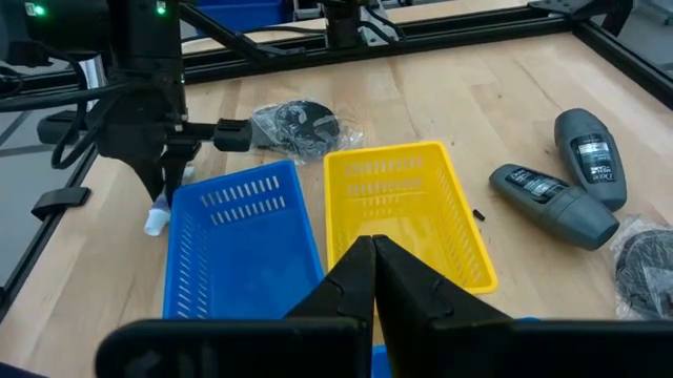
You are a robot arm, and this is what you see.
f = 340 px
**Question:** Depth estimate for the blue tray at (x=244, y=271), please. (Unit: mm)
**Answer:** Estimated at 314 mm.

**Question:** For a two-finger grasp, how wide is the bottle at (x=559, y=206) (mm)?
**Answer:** Maybe 43 mm.

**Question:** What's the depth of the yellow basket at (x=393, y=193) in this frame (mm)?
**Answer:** Around 349 mm.

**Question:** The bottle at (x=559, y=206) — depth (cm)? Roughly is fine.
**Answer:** 28 cm or so.

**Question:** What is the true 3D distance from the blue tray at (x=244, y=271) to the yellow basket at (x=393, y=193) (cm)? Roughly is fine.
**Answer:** My estimate is 16 cm.

